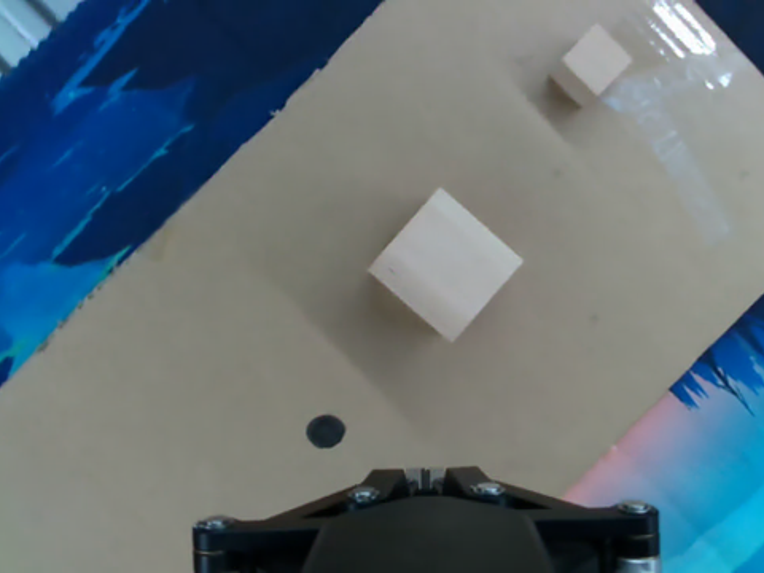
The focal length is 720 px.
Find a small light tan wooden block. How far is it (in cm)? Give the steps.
Position in the image: (448, 263)
Opposite edges: (404, 229), (487, 301)
Size in pixels = √((487 - 404)² + (301 - 229)²) = 110 px
Physical size ≈ 5.9 cm
Depth = focal length × physical size / size in pixels = 720 × 5.9 / 110 = 38.6 cm
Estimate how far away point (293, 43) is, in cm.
43.5
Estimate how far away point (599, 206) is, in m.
0.447
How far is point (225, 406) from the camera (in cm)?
43.5
